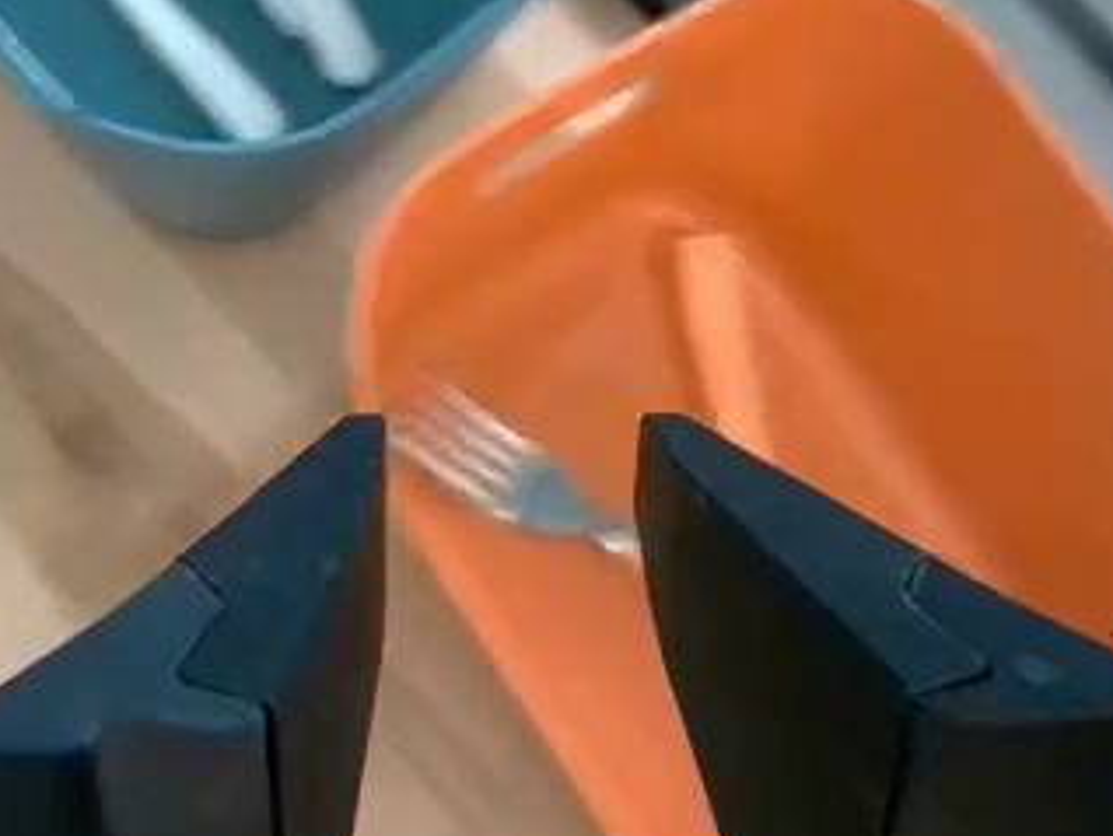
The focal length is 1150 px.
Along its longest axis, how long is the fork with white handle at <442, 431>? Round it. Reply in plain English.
Somewhere around 8cm.
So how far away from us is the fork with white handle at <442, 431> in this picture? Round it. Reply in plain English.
Looks like 35cm.
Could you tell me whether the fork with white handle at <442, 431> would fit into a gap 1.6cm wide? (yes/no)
no
